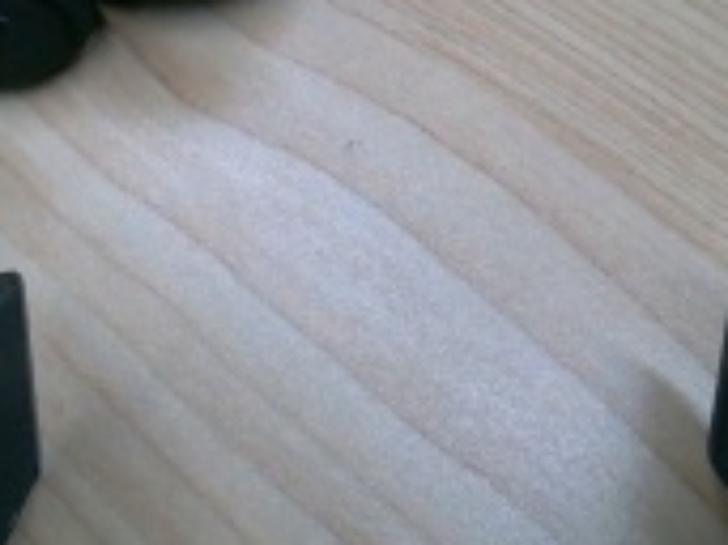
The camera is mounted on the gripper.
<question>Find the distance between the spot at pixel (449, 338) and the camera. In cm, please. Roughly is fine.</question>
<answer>11 centimeters.</answer>
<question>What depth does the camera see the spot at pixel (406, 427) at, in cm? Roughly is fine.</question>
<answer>11 centimeters.</answer>
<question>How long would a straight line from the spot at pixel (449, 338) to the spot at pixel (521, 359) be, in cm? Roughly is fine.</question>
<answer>1 centimeter.</answer>
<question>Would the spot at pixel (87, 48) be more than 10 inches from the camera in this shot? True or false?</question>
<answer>False.</answer>
